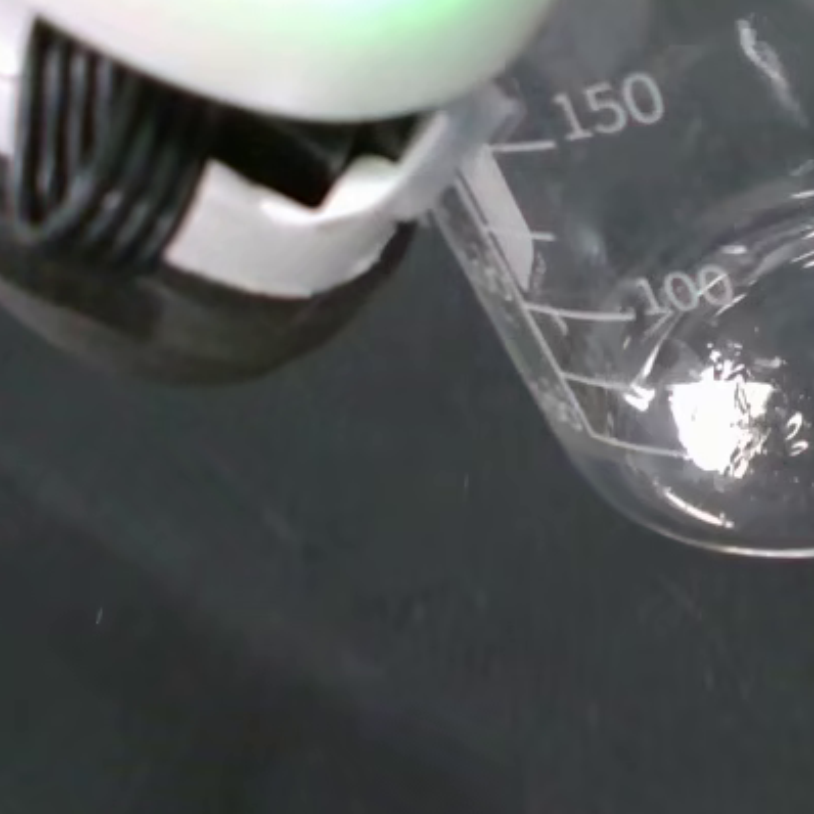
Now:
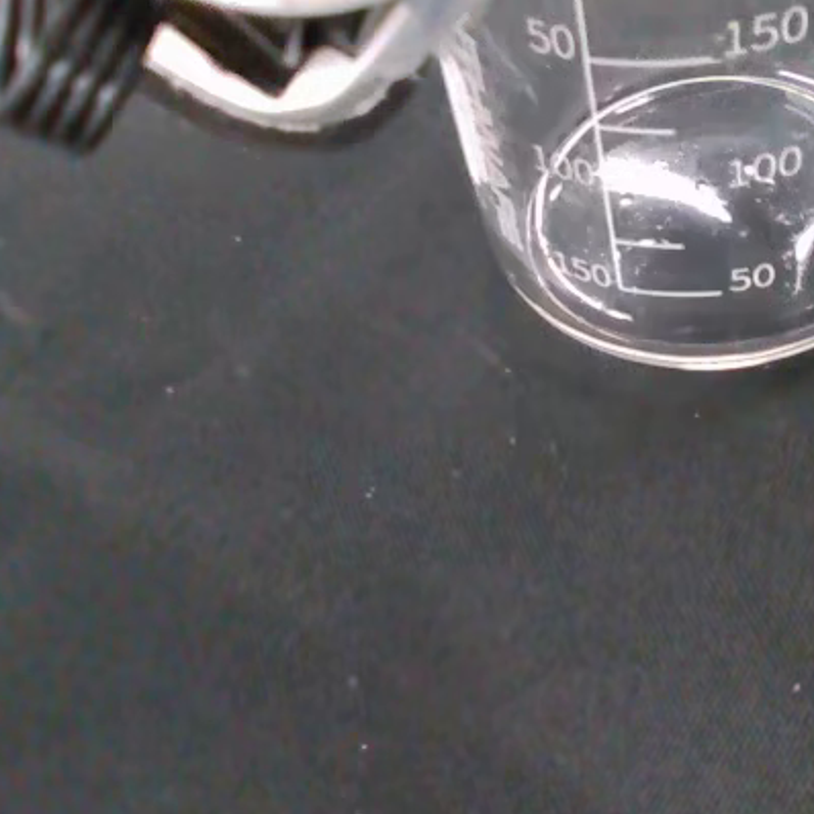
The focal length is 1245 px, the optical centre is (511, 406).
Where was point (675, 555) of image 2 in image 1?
out of view
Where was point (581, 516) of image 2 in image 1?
[774, 748]
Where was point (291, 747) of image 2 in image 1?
out of view
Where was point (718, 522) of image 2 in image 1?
out of view
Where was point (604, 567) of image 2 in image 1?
[796, 794]
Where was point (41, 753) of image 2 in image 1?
out of view
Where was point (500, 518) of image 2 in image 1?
[707, 744]
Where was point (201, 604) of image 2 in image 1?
[465, 801]
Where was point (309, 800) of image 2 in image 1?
out of view
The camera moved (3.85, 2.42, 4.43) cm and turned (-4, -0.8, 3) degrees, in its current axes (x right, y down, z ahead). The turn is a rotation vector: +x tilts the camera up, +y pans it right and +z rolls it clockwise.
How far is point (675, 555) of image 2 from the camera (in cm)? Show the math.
In image 1: out of view, so can't triangulate
Depth by eye ≈ 15.4 cm
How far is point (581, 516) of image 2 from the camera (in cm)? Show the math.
In image 1: (774, 748)
Lens distortion: small
Corrected for the turn = (774, 748) rotated by (4, 0.8, -3) degrees = (803, 643)
Parallax in x = 803 - 581 = 222 px
Pixels from centre = 803 - 511 = 292 px
Depth = (focal length * move right - pixels from centre * move ahead) / parallax = (1245 * 3.85 - 292 * 4.43) / 222 = (4793.25 - 1293.56) / 222 = 3499.69 / 222 = 15.8 cm
